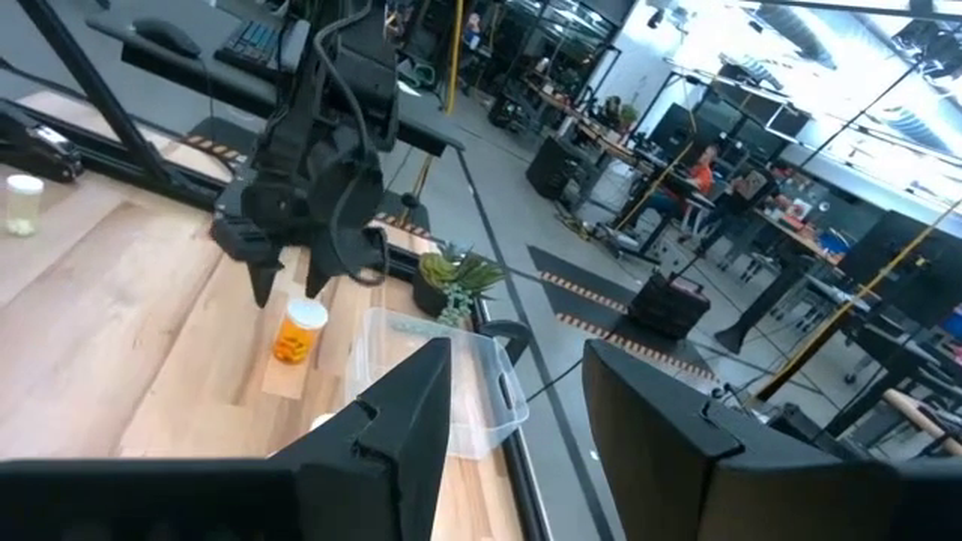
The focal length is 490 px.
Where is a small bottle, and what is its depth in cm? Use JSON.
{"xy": [24, 187], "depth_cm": 48.2}
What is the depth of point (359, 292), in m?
0.727
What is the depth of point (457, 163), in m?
4.802
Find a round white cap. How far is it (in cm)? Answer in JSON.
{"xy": [305, 310], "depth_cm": 53.4}
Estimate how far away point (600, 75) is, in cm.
567.5
